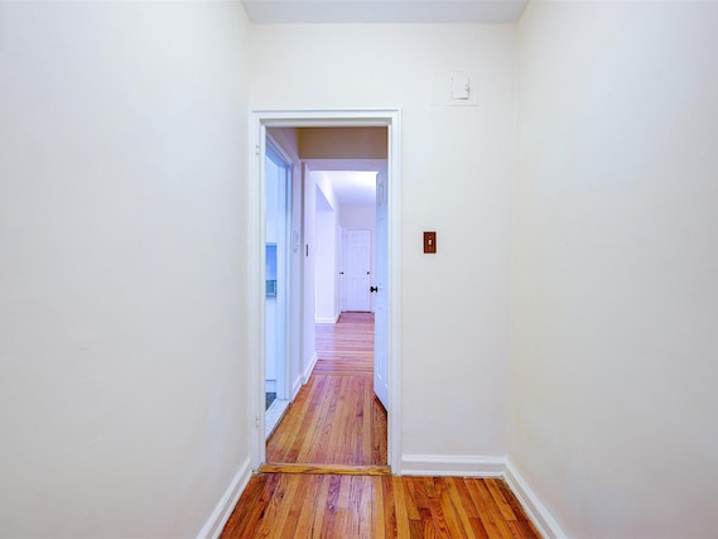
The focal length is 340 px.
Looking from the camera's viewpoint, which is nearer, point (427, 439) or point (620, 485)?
point (620, 485)

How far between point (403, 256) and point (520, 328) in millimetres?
716

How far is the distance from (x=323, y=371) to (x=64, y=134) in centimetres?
335

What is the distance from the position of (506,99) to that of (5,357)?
2.22 meters

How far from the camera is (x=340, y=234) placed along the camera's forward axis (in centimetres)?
793

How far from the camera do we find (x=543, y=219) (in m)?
1.59

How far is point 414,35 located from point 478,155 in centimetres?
74

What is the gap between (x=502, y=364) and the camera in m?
1.90

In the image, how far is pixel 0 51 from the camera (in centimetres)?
60

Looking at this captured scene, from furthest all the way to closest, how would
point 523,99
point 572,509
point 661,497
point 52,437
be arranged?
point 523,99
point 572,509
point 661,497
point 52,437

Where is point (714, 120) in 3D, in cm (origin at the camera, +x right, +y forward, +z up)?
(83, 81, 35)

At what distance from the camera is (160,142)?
1063 mm

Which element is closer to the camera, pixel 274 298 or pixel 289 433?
pixel 289 433

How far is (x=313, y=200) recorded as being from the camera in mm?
3781

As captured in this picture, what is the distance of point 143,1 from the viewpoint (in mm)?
978

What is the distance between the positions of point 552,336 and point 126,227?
1.64 meters

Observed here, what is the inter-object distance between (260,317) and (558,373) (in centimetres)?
148

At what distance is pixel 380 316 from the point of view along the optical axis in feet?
9.34

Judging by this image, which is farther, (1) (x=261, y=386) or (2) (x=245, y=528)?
(1) (x=261, y=386)

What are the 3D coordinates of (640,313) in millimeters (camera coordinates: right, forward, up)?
(833, 1024, -131)

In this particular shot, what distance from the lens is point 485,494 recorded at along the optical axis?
1.77 metres

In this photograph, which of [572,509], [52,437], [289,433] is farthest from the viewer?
[289,433]

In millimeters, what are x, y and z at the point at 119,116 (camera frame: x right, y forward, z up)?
(-629, 880, 400)
